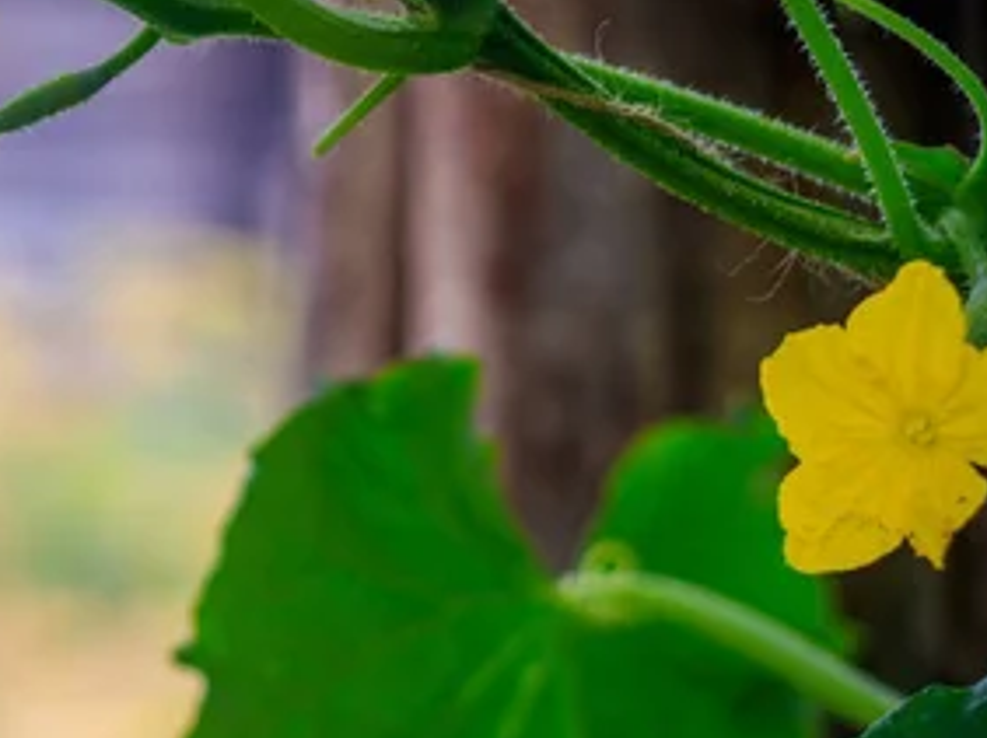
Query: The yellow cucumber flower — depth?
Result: 23.5 in
